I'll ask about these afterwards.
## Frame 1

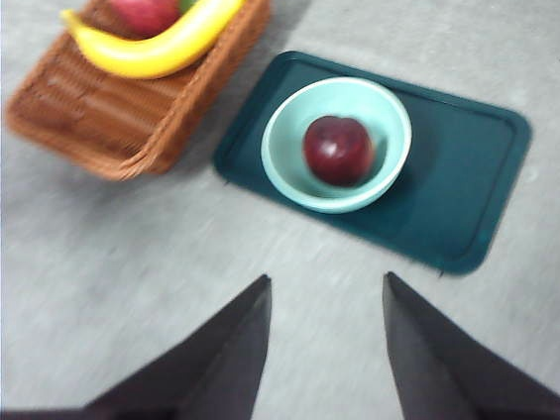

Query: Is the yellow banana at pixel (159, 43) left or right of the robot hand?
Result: Should be left.
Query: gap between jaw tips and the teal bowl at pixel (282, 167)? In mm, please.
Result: 257 millimeters, roughly.
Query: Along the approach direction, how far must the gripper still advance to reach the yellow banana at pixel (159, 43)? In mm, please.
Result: Around 368 millimeters to go.
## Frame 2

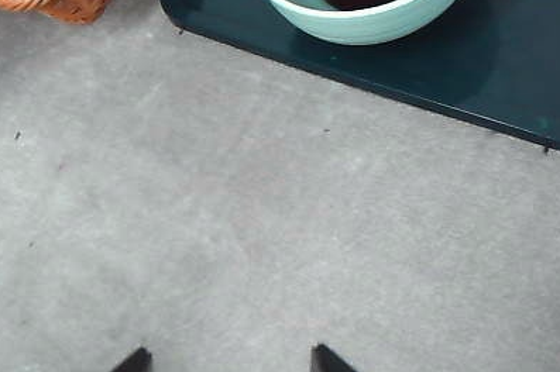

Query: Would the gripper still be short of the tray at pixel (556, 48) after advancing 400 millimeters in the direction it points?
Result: Nope
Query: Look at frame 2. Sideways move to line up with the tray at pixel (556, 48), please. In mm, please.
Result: Just about 154 millimeters to the right.
